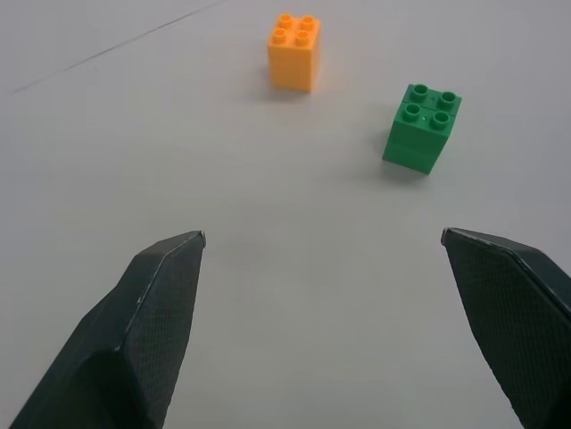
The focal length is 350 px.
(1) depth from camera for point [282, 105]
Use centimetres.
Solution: I'd say 24.7 centimetres.
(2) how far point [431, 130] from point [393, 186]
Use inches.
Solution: Straight line: 1.6 inches.
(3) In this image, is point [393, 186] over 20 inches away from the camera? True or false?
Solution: False.
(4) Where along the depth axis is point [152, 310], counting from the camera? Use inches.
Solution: Close to 2.5 inches.
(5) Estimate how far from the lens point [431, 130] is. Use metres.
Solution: It's roughly 0.188 metres from the lens.
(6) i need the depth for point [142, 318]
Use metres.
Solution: 0.061 metres or so.
